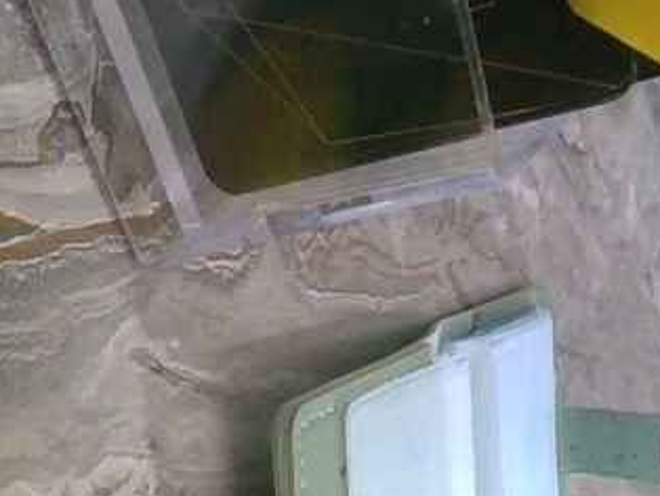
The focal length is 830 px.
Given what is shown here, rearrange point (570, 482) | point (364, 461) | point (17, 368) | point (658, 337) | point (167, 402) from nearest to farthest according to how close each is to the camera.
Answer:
point (17, 368), point (167, 402), point (364, 461), point (570, 482), point (658, 337)

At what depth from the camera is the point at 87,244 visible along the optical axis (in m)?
0.105

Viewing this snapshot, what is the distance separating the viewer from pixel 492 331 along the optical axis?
20.4 centimetres

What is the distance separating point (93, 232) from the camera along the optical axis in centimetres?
10.6

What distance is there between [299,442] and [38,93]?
6.4 cm

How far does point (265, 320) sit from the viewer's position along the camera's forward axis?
140mm

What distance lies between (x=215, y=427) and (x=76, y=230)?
4.1cm

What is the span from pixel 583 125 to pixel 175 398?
0.792 feet

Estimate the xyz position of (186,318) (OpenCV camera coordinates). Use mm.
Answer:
(-22, 11, 122)

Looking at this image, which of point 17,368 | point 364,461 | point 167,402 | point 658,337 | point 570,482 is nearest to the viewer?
point 17,368

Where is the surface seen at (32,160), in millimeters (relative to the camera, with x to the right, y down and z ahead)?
(-37, -11, 98)

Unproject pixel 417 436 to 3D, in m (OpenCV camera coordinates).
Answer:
(0.016, 0.036, 0.161)

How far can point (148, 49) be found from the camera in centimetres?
11.4

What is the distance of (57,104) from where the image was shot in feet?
0.333

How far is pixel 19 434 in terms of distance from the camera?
0.094 m

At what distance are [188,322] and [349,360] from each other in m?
0.050

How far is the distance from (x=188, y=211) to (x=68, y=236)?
0.95 inches

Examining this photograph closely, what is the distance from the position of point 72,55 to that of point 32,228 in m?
0.024

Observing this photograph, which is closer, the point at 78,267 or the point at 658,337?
the point at 78,267

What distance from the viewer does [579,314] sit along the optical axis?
308 millimetres

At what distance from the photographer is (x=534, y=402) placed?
224mm

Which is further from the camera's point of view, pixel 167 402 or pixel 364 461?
pixel 364 461

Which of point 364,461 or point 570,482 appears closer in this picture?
point 364,461
